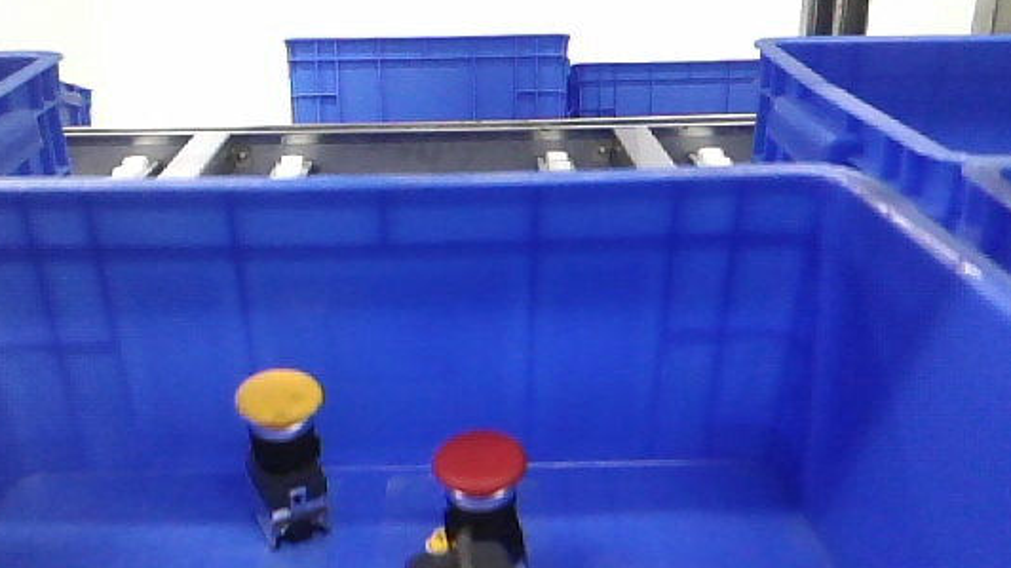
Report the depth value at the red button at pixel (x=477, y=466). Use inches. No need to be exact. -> Somewhere near 15 inches.
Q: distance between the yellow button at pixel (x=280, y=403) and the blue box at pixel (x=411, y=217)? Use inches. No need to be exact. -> Somewhere around 4 inches.
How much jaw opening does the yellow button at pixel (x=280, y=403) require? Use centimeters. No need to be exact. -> 4 centimeters
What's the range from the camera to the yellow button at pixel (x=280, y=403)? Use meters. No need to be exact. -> Close to 0.41 meters.
